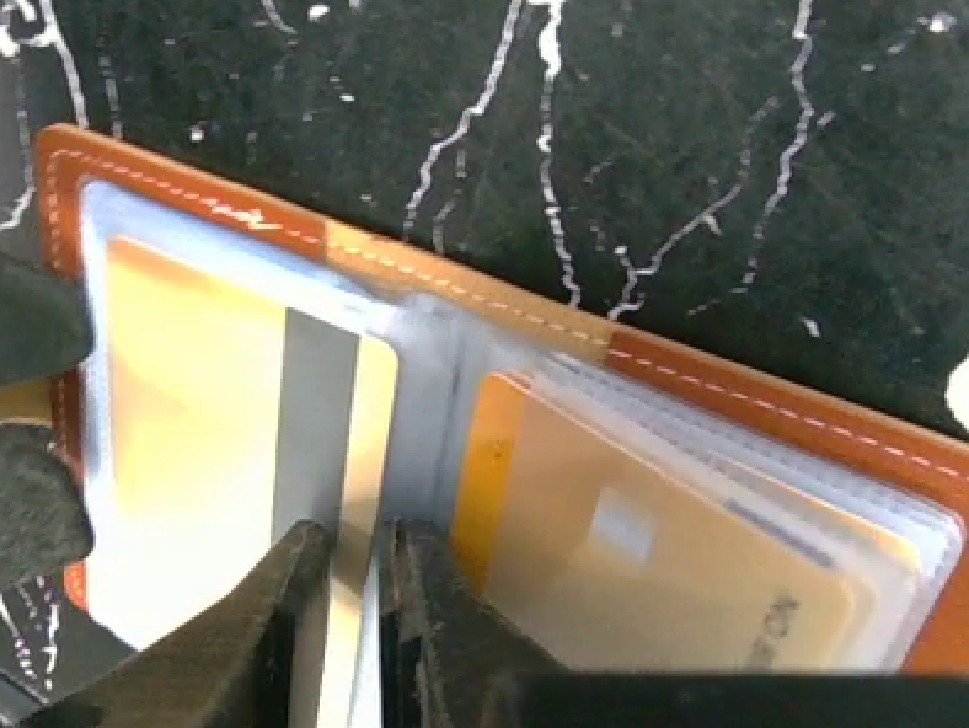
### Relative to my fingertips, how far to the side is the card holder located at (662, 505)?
Right: 0.04 m.

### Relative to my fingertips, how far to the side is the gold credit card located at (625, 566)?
Right: 0.04 m.

